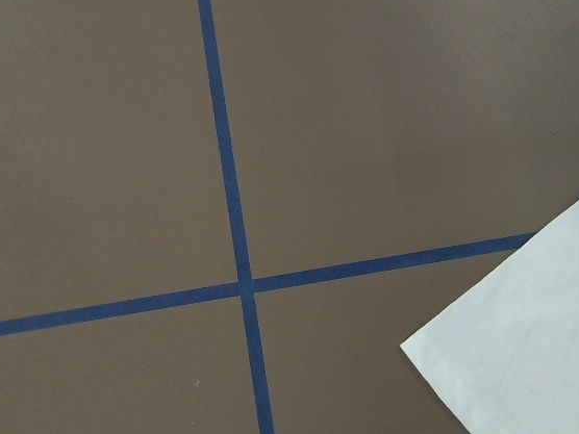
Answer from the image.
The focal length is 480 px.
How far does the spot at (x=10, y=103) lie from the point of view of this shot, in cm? 36.7
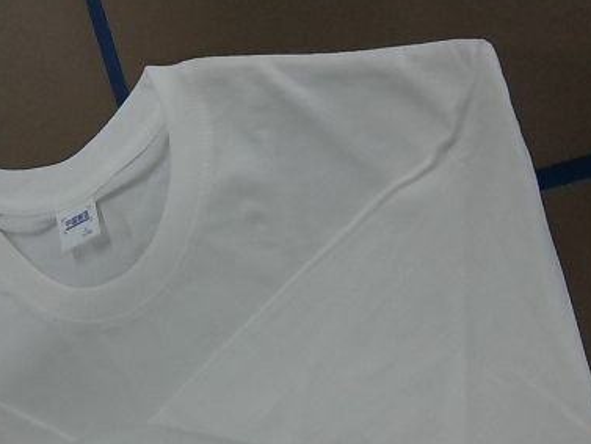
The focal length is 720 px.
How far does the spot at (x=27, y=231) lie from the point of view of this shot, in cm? 45.0
